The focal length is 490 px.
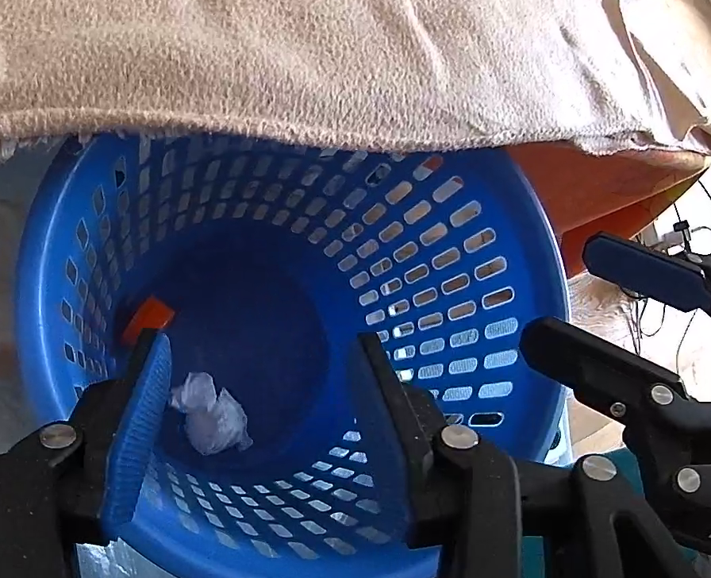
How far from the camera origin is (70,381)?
0.513 ft

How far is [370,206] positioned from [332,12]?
0.189 metres

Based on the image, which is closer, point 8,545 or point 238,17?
point 8,545

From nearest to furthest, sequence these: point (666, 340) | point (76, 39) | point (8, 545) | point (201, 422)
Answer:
point (8, 545) → point (76, 39) → point (201, 422) → point (666, 340)

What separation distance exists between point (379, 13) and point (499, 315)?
0.180m

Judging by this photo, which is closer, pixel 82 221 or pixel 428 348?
pixel 82 221

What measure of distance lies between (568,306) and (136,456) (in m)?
0.220

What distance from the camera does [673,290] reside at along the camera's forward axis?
0.530 feet

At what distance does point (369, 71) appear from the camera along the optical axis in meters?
0.147

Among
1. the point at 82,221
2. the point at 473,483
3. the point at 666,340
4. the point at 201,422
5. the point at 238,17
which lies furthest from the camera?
the point at 666,340

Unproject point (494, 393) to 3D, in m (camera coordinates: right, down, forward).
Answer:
(0.078, 0.058, 0.259)

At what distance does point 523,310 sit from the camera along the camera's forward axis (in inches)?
10.26

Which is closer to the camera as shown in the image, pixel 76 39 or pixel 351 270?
pixel 76 39

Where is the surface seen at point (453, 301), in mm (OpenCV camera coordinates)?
(63, 9, 309)

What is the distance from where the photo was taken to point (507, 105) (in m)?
0.179

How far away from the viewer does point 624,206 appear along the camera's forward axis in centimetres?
39.9

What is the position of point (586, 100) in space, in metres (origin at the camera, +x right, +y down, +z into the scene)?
(0.119, -0.087, 0.212)

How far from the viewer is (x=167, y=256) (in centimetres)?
35.7

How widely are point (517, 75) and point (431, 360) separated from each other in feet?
0.641

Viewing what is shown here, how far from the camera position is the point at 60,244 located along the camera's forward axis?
0.508 ft

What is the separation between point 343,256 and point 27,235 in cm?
26.7

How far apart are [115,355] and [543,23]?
0.348 m

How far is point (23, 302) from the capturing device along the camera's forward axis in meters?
0.134
